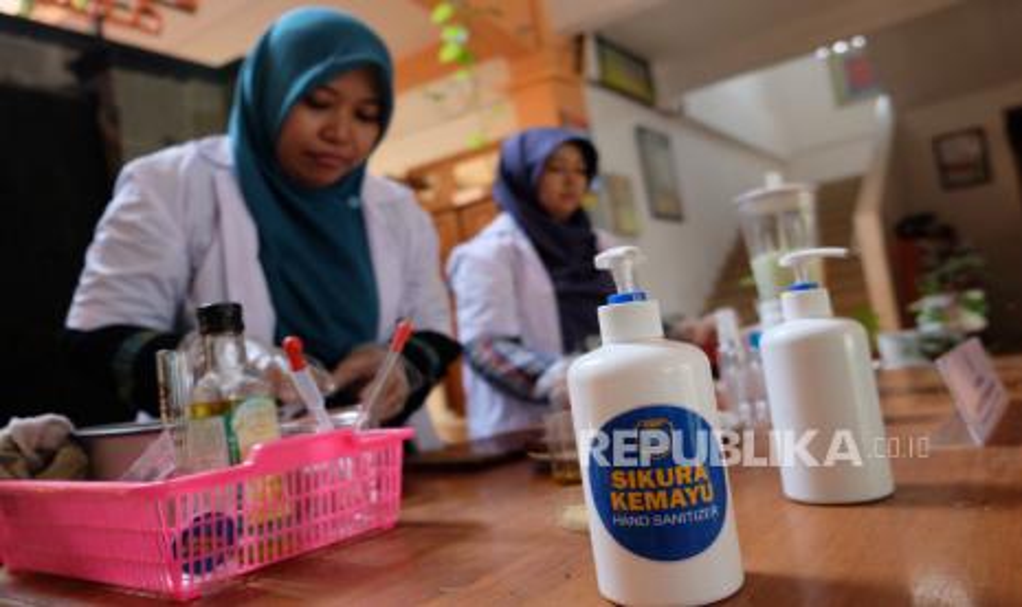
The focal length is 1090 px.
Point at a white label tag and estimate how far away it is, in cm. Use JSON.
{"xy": [974, 388], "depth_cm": 98.5}
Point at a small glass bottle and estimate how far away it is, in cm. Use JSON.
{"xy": [229, 390], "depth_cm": 87.8}
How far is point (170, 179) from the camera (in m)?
1.26
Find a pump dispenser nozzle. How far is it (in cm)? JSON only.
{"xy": [805, 260], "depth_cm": 81.1}
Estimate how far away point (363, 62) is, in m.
1.29
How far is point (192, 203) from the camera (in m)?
1.27
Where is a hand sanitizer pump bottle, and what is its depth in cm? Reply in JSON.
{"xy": [823, 396], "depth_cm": 78.1}
